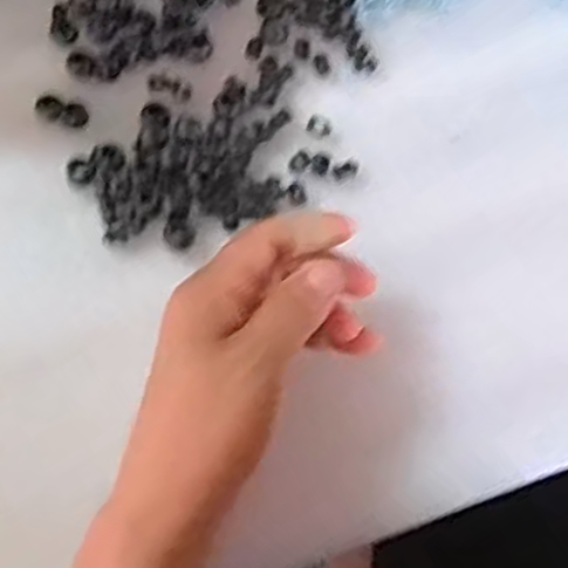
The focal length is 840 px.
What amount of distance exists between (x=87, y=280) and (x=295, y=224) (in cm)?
10.6

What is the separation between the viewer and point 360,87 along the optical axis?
0.442m

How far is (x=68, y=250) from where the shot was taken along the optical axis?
1.286 feet

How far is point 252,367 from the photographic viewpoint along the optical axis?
330mm

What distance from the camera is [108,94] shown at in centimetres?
41.5

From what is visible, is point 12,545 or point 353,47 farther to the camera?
point 353,47

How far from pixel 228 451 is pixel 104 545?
57 mm

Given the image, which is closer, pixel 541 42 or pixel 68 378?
pixel 68 378

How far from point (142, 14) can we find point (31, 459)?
23.3cm

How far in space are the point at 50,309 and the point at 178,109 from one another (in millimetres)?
120

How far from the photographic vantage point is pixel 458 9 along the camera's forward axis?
0.470 metres

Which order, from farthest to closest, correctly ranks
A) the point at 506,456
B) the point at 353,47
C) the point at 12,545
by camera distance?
the point at 353,47 → the point at 506,456 → the point at 12,545

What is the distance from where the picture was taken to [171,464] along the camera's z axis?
323mm

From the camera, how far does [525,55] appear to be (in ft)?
1.534

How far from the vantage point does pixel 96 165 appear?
401 millimetres

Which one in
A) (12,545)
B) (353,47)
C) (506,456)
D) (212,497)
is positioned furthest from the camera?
(353,47)

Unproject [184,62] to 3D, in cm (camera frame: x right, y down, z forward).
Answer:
(-5.2, -11.7, 43.1)

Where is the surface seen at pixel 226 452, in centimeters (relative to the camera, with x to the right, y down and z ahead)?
(-2.2, 6.2, 32.4)

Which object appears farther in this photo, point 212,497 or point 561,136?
point 561,136

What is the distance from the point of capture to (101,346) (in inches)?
15.35

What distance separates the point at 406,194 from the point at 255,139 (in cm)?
8.0

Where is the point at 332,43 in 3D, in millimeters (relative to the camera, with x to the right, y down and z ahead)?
(26, -130, 448)

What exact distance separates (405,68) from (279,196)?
0.350 feet
